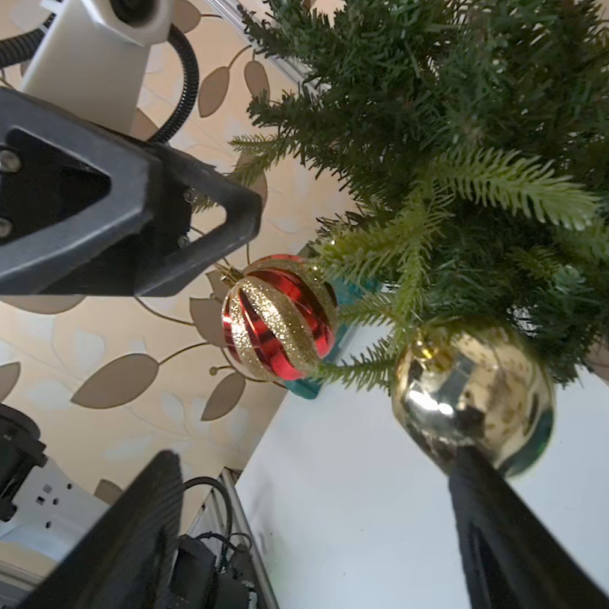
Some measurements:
> how much do we shift the wrist sideways to center the fingers on the red-and-gold striped ball seen at 278,316
Use centimeters. Reply in plain English.
To line the gripper up with the red-and-gold striped ball seen at 278,316, it needs to move 1.7 cm to the left.
> What's the forward offset of the red-and-gold striped ball seen at 278,316 from the fingertips along the tool axis, in centimeters? Reply in plain English.
Ignoring sideways offset, the red-and-gold striped ball seen at 278,316 is ahead of the fingertips along the tool axis by 12.6 cm.
